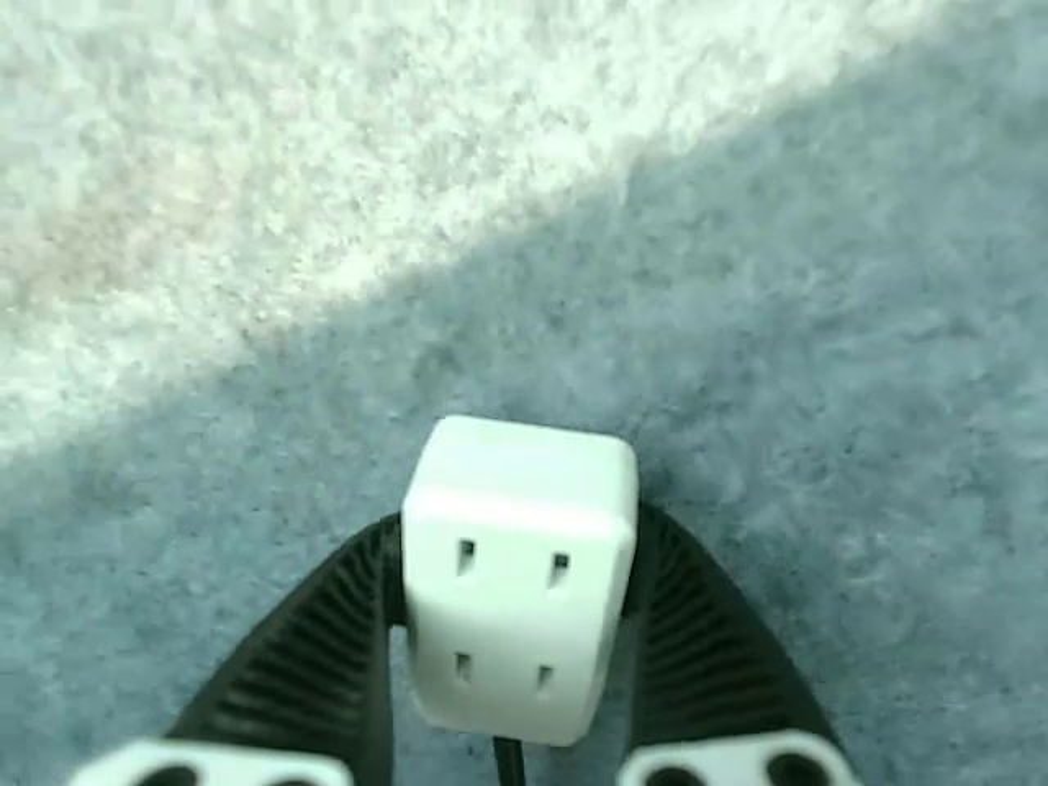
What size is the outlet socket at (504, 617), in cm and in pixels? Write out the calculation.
Real size: about 4.9 cm
Opposite edges: (487, 734), (533, 426)
Size in pixels = sqrt((533 - 487)^2 + (734 - 426)^2) = 311 px
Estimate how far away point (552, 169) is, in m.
0.114
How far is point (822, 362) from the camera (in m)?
0.122
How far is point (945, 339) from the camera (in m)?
0.120
